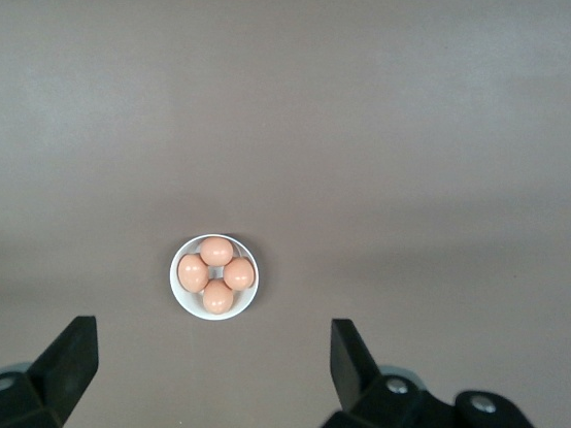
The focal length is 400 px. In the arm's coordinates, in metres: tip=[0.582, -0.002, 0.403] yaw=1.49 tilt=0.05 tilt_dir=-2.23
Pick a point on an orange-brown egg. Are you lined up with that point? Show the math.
Orange-brown egg: at (237, 273)
Where the gripper would land: (245, 199)
Error right in the picture ≈ -0.010 m
Error up in the picture ≈ -0.091 m
Picture right, in the arm's axes = (cos(yaw), sin(yaw)) = (cos(1.49), sin(1.49)) = (0.081, 0.997)
Picture up, in the arm's axes = (-sin(yaw), cos(yaw)) = (-0.997, 0.081)
Move = error right × picture right + error up × picture up = -0.010 × (0.081, 0.997) + (-0.091) × (-0.997, 0.081) = (0.090, -0.017) m
New position = tip + move = (0.582, -0.002) + (0.090, -0.017) = (0.672, -0.019) m
Distance to move = √(0.090² + (-0.017)²) = 0.092 m
Lined up (within 0.02 m)? 0.092 ≥ 0.02, so no
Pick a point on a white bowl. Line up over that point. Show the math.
White bowl: at (192, 301)
Where the gripper would land: (245, 199)
Error right in the picture ≈ -0.073 m
Error up in the picture ≈ -0.136 m
Picture right, in the arm's axes = (cos(yaw), sin(yaw)) = (cos(1.49), sin(1.49)) = (0.081, 0.997)
Picture up, in the arm's axes = (-sin(yaw), cos(yaw)) = (-0.997, 0.081)
Move = error right × picture right + error up × picture up = -0.073 × (0.081, 0.997) + (-0.136) × (-0.997, 0.081) = (0.130, -0.084) m
New position = tip + move = (0.582, -0.002) + (0.130, -0.084) = (0.712, -0.086) m
Distance to move = √(0.130² + (-0.084)²) = 0.155 m
Lined up before the move (within 0.02 m)? 0.155 ≥ 0.02, so no
